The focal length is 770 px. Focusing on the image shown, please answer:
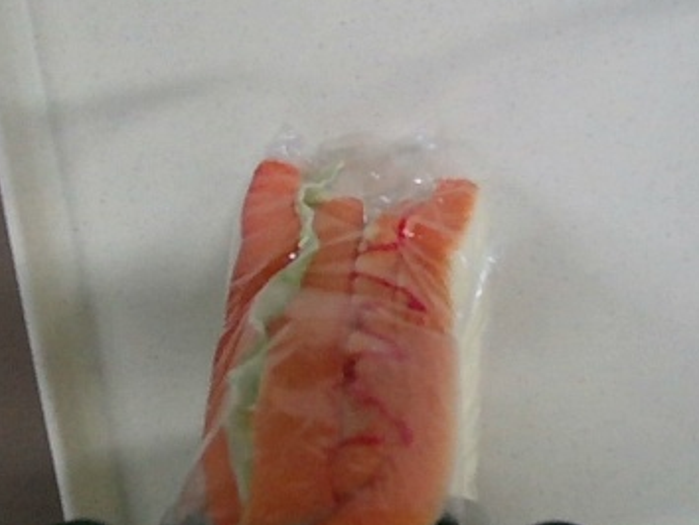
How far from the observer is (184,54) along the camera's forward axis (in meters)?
0.195

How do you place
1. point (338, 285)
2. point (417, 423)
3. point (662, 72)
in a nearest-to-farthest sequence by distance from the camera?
point (417, 423) < point (338, 285) < point (662, 72)

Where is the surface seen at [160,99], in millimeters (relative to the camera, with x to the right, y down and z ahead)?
(-48, -42, 197)

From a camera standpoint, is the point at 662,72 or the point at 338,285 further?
the point at 662,72

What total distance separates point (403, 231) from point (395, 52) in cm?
6.1

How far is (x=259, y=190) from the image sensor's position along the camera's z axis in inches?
6.88

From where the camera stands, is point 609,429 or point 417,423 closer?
point 417,423

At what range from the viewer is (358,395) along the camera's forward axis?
0.118 m

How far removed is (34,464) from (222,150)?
3.98 inches

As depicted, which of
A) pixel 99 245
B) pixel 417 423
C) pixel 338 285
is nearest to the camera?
pixel 417 423

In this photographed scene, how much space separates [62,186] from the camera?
0.202 metres

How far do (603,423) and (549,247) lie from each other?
0.160ft

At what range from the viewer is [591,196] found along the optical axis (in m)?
0.191

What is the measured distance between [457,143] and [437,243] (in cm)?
4.9

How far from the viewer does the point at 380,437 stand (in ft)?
0.371

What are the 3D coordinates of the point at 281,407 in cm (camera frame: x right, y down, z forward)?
(-1.0, 2.2, 11.7)

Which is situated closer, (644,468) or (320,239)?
(320,239)

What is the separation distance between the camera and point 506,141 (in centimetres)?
19.1

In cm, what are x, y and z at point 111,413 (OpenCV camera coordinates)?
(-6.3, 4.0, 21.0)

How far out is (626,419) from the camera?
0.651 ft

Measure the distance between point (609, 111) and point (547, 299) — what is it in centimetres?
5.0

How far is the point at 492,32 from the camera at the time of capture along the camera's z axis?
187mm

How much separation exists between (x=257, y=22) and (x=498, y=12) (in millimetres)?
61
